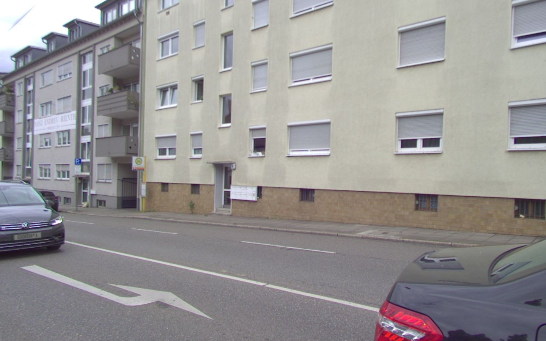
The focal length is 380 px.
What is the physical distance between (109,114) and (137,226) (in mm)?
12398

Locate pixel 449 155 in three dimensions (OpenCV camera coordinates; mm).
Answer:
(5596, -466, 11772)

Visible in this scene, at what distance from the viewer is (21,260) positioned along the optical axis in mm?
7858

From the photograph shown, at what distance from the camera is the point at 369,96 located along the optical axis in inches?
539

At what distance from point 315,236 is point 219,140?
886 centimetres

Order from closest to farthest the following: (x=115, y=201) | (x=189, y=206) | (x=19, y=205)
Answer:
(x=19, y=205), (x=189, y=206), (x=115, y=201)

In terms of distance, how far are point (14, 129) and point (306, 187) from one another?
3867 centimetres

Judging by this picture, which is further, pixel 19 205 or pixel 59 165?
pixel 59 165

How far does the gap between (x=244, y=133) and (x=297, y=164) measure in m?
3.55

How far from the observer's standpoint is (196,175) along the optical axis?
66.6ft

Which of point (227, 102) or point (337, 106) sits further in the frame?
point (227, 102)

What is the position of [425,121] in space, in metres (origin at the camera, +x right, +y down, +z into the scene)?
(5.10, -1.60, 12.44)

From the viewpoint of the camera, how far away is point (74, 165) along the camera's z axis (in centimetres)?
3088

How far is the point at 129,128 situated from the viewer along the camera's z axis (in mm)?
27938

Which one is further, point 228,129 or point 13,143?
point 13,143

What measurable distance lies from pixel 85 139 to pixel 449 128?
27.1m

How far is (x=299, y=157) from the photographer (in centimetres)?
1575

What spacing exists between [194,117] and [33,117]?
25218 mm

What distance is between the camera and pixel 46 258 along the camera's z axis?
25.9 ft

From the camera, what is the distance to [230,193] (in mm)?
18380

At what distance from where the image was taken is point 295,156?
15881 mm

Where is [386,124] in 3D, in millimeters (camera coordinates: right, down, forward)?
(4007, -1581, 13246)

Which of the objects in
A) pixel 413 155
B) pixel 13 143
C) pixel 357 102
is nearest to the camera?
pixel 413 155
